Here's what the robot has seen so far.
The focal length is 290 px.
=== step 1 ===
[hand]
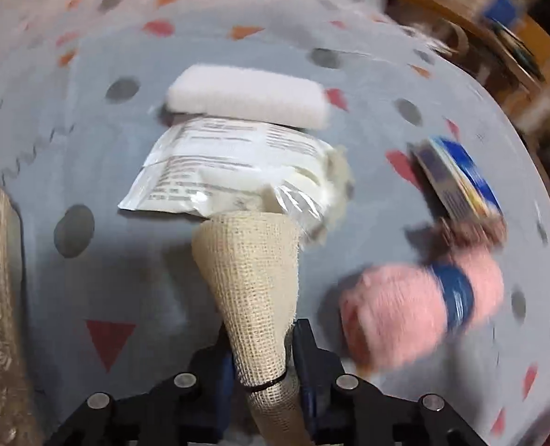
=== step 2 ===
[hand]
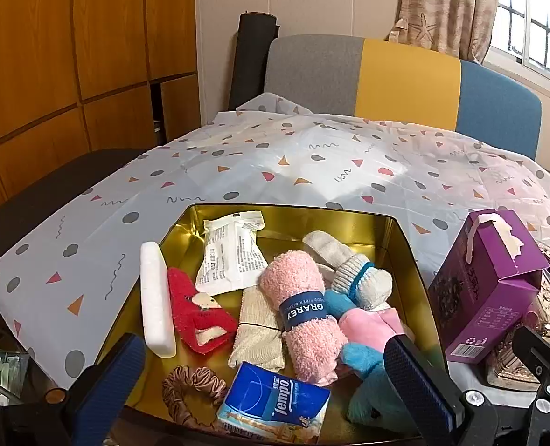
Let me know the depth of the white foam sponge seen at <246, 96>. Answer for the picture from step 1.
17.5 cm
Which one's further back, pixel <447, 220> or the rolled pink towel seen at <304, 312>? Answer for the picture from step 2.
pixel <447, 220>
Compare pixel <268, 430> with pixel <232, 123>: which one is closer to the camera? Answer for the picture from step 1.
pixel <268, 430>
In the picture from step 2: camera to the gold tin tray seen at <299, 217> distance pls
38.0 cm
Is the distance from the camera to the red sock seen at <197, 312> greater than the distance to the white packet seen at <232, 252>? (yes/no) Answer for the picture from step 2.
no
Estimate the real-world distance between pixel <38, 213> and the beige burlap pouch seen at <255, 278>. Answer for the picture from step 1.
15.4 cm
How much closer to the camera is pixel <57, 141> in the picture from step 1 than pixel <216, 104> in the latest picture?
134.9 cm
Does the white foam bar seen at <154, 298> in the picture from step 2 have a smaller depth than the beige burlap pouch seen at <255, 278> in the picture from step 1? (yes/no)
no
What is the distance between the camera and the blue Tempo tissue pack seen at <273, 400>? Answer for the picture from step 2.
17.8 cm
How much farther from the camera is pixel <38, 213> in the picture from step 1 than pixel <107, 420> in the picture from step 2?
7.9 cm
